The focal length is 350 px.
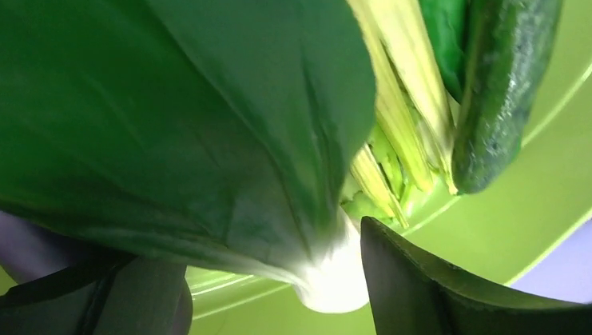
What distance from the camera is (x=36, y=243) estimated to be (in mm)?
94

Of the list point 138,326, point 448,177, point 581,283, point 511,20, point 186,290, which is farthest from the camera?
point 581,283

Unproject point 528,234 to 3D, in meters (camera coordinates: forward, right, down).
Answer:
(0.215, 0.145, 0.042)

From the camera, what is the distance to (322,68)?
6.7 centimetres

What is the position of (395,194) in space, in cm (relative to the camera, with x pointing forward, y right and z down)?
(21.2, 6.1, 1.7)

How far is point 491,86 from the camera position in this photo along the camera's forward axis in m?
0.137

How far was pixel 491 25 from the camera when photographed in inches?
4.93

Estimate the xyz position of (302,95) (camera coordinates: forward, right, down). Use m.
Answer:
(0.070, 0.001, -0.015)

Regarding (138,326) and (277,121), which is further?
(138,326)

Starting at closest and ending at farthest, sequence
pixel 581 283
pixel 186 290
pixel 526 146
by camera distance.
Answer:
pixel 186 290, pixel 526 146, pixel 581 283

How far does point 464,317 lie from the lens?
61mm

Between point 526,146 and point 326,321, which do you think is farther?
point 326,321

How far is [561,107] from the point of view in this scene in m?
0.174

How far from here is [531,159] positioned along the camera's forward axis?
19.7 centimetres

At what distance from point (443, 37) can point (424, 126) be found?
44 mm

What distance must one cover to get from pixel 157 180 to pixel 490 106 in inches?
5.23

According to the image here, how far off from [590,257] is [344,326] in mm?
622

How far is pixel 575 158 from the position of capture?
7.00 inches

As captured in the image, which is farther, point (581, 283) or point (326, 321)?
point (581, 283)

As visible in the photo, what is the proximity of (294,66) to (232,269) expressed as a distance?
76mm

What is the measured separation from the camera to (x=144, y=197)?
0.244ft

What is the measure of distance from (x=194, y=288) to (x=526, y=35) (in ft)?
0.716

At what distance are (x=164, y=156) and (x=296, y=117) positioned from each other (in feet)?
0.092
